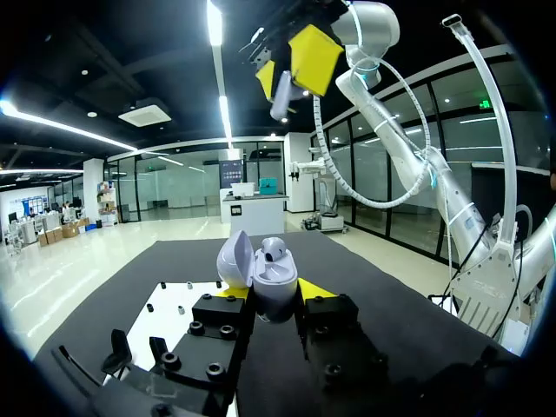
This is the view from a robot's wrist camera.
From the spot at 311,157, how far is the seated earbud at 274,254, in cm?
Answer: 510.0 centimeters.
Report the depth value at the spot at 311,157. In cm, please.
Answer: 490.3 centimeters.
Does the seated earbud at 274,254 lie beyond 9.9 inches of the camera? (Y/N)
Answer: N.
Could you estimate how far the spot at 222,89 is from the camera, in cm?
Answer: 244.8 centimeters.
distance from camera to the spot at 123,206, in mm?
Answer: 4344 millimeters.
